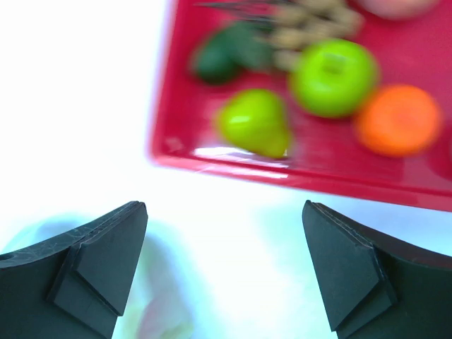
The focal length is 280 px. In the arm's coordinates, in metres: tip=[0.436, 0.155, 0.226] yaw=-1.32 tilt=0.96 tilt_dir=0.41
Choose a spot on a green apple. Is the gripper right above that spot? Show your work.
Green apple: at (333, 76)
Spot straight below the gripper: (259, 195)
Gap right in the image ≈ 0.084 m
Gap up in the image ≈ 0.121 m
Image right, in the arm's axes = (cos(yaw), sin(yaw)) = (cos(-1.32), sin(-1.32)) = (0.248, -0.969)
Image up, in the arm's axes = (-sin(yaw), cos(yaw)) = (0.969, 0.248)
Move = gap right × image right + gap up × image up = 0.084 × (0.248, -0.969) + 0.121 × (0.969, 0.248) = (0.138, -0.051) m
Target = tip + move = (0.436, 0.155) + (0.138, -0.051) = (0.574, 0.104) m
Length of the move = √(0.138² + (-0.051)²) = 0.147 m
Lined up (within 0.02 m)? 0.147 ≥ 0.02, so no
